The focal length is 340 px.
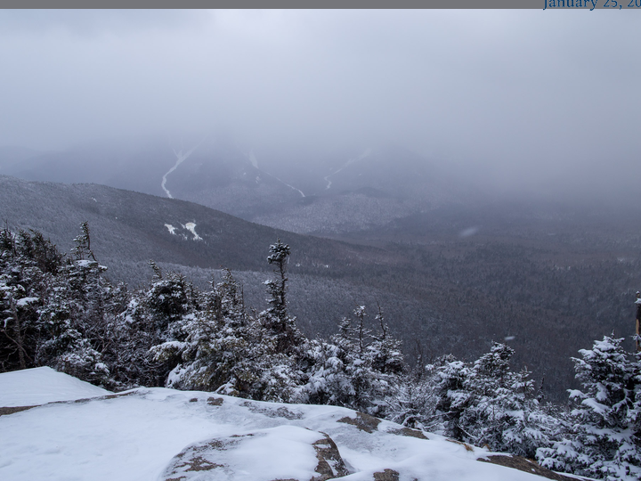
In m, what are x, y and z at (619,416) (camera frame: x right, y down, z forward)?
(10.11, 6.00, 11.88)

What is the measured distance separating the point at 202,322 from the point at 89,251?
1763 centimetres

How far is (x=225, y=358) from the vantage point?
1402 cm

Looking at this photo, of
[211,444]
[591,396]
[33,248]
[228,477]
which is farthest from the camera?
[33,248]

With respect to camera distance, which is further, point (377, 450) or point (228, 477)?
point (377, 450)

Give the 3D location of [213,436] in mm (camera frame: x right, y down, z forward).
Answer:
(-2404, 4362, 7314)

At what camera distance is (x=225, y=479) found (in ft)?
17.8

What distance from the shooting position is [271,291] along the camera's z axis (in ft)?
73.9

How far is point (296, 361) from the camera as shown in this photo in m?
22.2

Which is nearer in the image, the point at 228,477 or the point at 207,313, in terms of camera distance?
the point at 228,477

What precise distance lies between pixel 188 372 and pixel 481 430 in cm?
1388

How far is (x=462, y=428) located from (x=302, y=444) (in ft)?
46.2

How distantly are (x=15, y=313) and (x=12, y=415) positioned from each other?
698cm

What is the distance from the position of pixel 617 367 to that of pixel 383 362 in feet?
44.0

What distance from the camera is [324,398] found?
18.0 metres

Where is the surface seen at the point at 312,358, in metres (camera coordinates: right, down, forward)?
(-0.53, 7.37, 20.75)

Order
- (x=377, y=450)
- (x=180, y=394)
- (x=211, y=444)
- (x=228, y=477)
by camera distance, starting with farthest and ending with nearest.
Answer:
(x=180, y=394)
(x=377, y=450)
(x=211, y=444)
(x=228, y=477)

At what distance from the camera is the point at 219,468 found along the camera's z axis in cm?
569

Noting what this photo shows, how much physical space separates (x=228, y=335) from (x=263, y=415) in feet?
19.2

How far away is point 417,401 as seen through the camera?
20018mm

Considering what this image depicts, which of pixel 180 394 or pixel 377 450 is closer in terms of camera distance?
pixel 377 450

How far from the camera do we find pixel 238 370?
1387 cm

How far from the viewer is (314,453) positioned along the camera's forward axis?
643 centimetres
